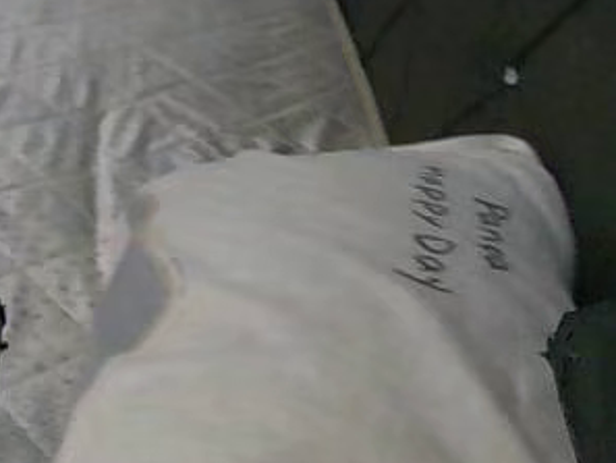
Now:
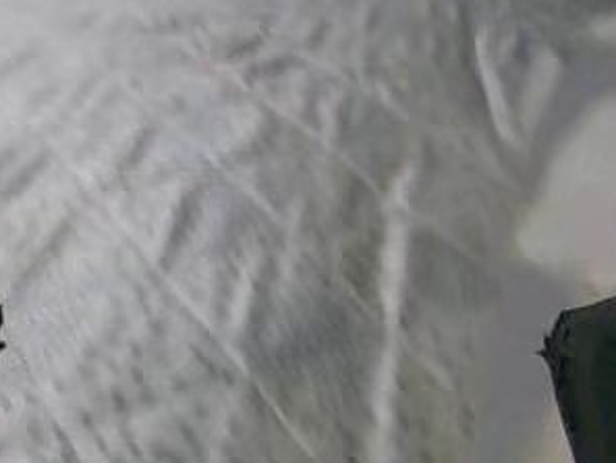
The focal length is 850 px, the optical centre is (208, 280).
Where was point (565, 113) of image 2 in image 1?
[109, 325]
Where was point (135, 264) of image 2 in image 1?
out of view
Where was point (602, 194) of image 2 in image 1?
out of view
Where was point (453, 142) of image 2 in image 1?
[49, 284]
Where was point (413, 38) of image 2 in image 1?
[33, 134]
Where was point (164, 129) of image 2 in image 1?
out of view
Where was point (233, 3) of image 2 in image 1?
out of view
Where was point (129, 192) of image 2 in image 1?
out of view
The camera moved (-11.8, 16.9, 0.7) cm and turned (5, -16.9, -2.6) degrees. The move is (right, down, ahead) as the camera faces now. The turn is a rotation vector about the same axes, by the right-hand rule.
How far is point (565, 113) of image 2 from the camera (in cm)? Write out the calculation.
In image 1: (109, 325)
Lens distortion: small
Without the rotation = (109, 325) rotated by (-5, 16.9, 2.6) degrees = (358, 402)
Disparity in y = 402 − 113 = 289 px
Pixels from centre = 402 − 280 = 122 px
Depth = (focal length × move down − pixels from centre × move ahead) ÷ disparity = (850 × 16.9 − 122 × 0.7) ÷ 289 = (14365 − 85.4) ÷ 289 = 14279.6 ÷ 289 = 49.4 cm
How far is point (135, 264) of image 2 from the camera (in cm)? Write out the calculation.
In image 1: out of view, so can't triangulate
Estimated depth ≈ 49.9 cm
